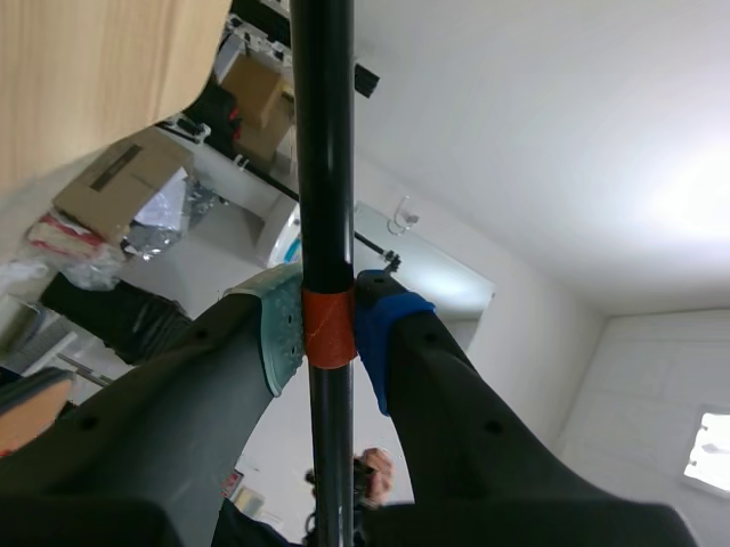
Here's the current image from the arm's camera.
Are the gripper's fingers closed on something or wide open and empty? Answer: Closed on something
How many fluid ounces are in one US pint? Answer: 16 fluid ounces
Which one is more in the foreground, the point at <356, 136> or the rod at <322, 171>? Answer: the rod at <322, 171>
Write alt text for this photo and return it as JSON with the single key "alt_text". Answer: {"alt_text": "Close view of gripper fingers with teal and blue tips around a black pole, with boxes and white walls in the background"}
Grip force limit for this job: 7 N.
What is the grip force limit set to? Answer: 7 N
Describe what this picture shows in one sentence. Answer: A dark two-fingered gripper holds a black rod with an orange-red band, with a cluttered white-walled room tilted behind it.
Depth reading at the point at <494, 242>? Answer: approximately 8.3 ft
